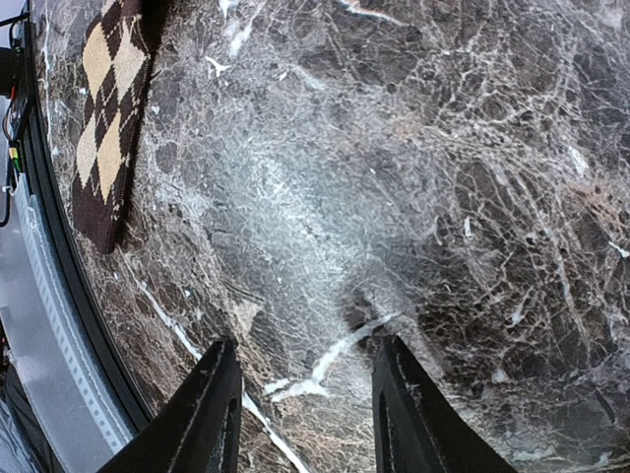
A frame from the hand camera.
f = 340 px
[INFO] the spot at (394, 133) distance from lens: 10.0 cm
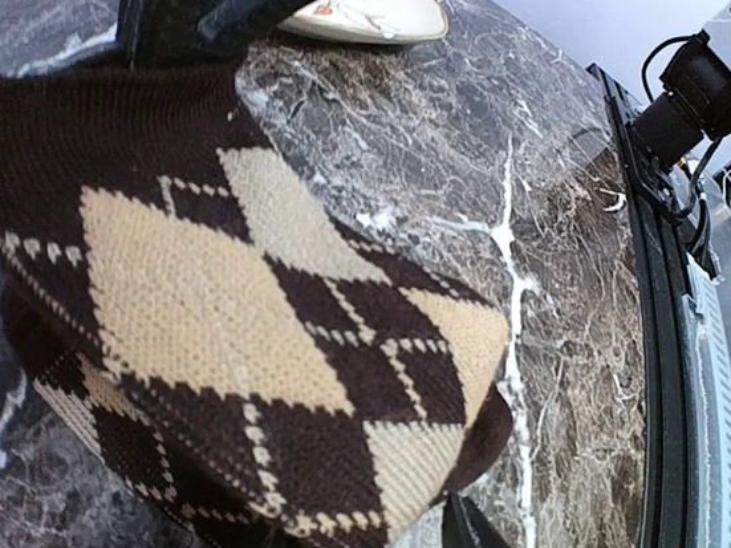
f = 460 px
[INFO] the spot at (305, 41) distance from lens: 23.5 cm
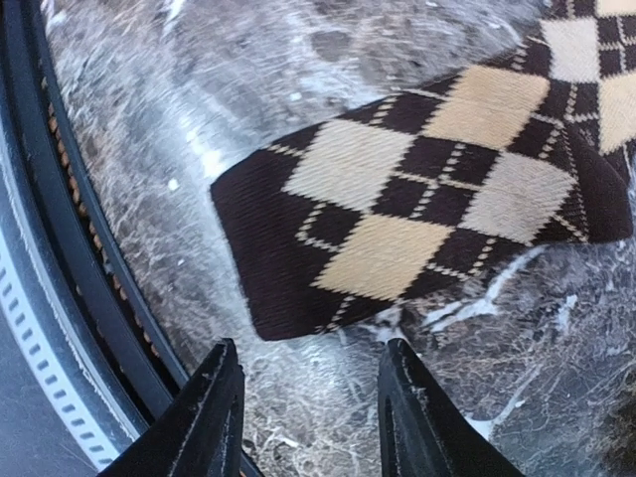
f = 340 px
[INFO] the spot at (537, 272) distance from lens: 12.2 cm
